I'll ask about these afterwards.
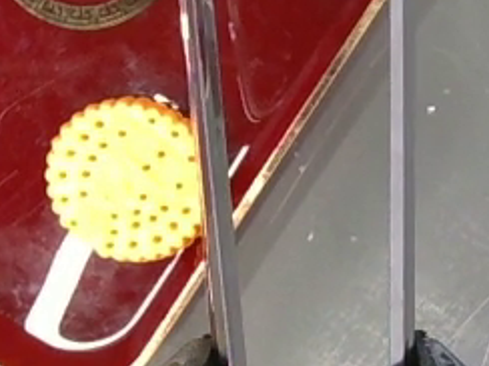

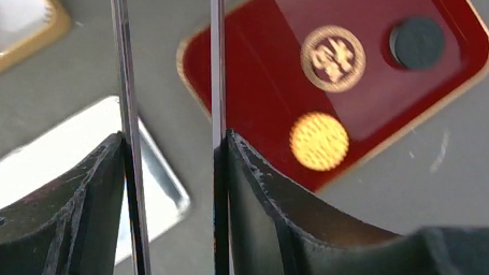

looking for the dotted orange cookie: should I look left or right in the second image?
right
